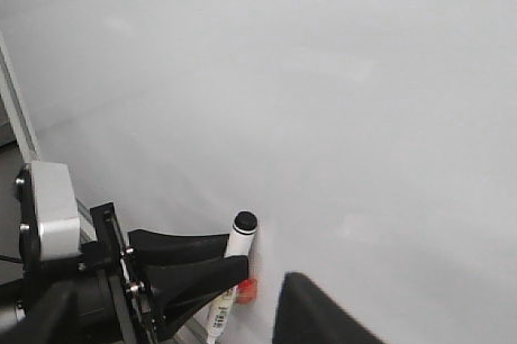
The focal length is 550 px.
Q1. how far is the whiteboard located at <320, 80> off the gripper centerline, left or right in cm?
A1. right 6.9 centimetres

Q2. how far is the marker located at <235, 253> off the gripper centerline, left or right in cm?
A2. right 3.8 centimetres

Q3. How far forward until the jaws are level with the whiteboard located at <320, 80> in cm?
A3. 16.1 centimetres

